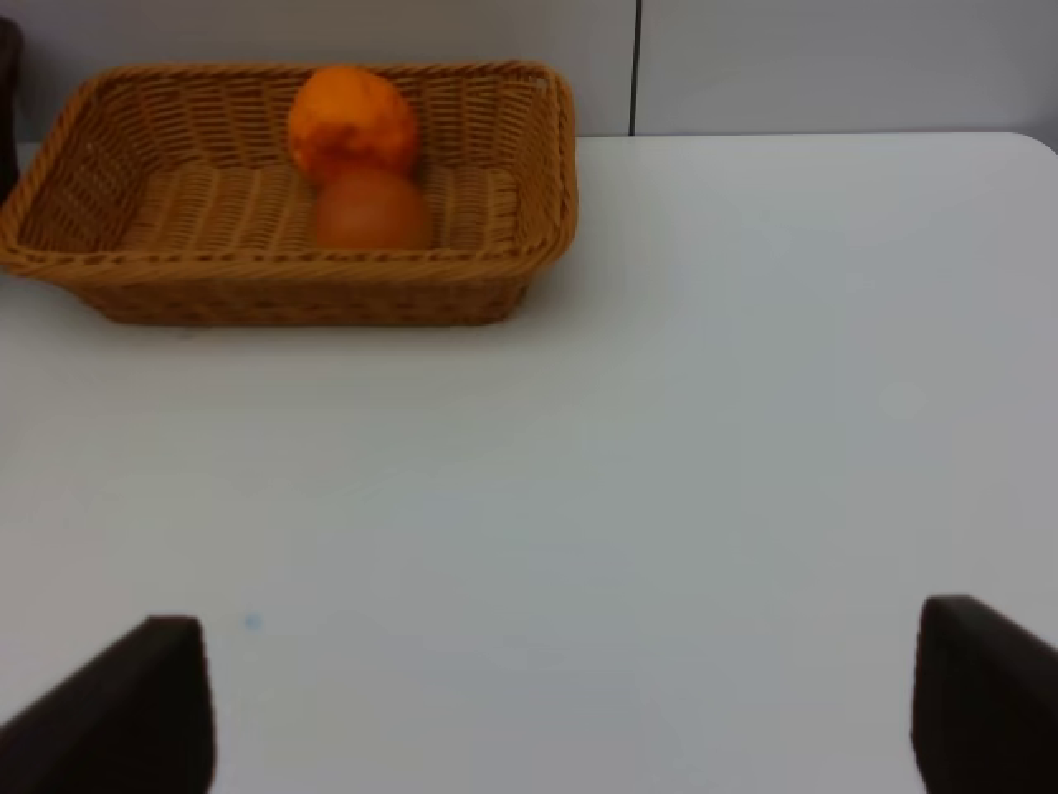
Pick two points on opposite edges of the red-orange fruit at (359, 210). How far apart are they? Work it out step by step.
Real size ≈ 6.2 cm
Opposite edges: (314, 210), (428, 210)
Size in the image = 428 - 314 = 114 px
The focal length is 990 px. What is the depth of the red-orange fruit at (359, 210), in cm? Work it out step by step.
Depth = focal length * real size / size in the image = 990 * 6.2 / 114 = 53.8 cm
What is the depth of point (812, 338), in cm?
54.1
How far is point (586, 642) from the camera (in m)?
0.42
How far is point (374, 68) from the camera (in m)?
0.62
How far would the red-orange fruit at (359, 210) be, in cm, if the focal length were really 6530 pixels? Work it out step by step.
Depth = focal length * real size / size in the image = 6530 * 6.2 / 114 = 355.1 cm
